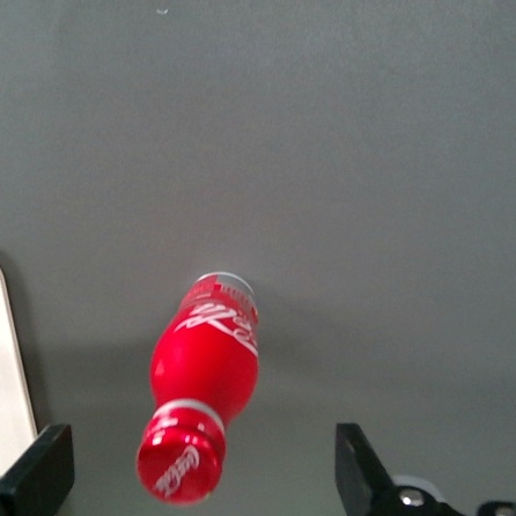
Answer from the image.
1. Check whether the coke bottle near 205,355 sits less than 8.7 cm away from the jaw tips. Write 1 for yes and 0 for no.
1
